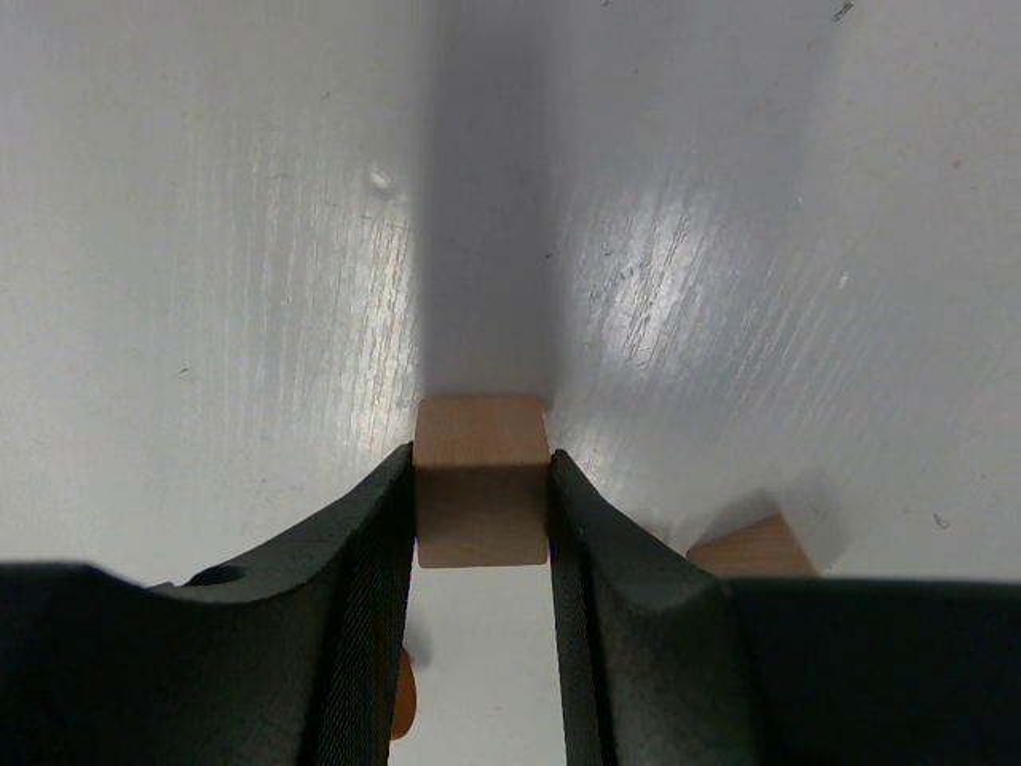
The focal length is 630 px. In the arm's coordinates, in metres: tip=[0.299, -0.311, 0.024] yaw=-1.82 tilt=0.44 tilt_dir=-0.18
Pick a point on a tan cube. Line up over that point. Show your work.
Tan cube: pixel (480, 446)
Where the gripper would land: (483, 461)
Offset right in the image ≈ 0.000 m
Offset up in the image ≈ 0.008 m
Image right, in the arm's axes = (cos(yaw), sin(yaw)) = (cos(-1.82), sin(-1.82)) = (-0.247, -0.969)
Image up, in the arm's axes = (-sin(yaw), cos(yaw)) = (0.969, -0.247)
Move = offset right * image right + offset up * image up = 0.000 * (-0.247, -0.969) + 0.008 * (0.969, -0.247) = (0.008, -0.002) m
New position = tip + move = (0.299, -0.311) + (0.008, -0.002) = (0.307, -0.313) m
Distance to move = sqrt(0.008^2 + (-0.002)^2) = 0.008 m
Already lined up (within 0.02 m)? 0.008 < 0.02, so yes
